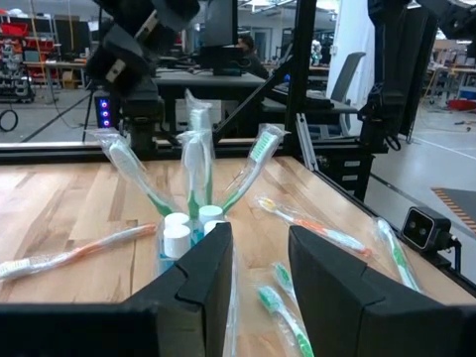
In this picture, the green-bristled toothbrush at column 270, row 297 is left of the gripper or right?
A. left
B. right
B
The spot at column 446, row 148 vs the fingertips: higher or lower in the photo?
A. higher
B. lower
A
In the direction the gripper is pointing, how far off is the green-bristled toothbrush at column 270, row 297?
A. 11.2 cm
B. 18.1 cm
B
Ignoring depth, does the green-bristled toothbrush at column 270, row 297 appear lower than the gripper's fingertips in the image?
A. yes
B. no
A
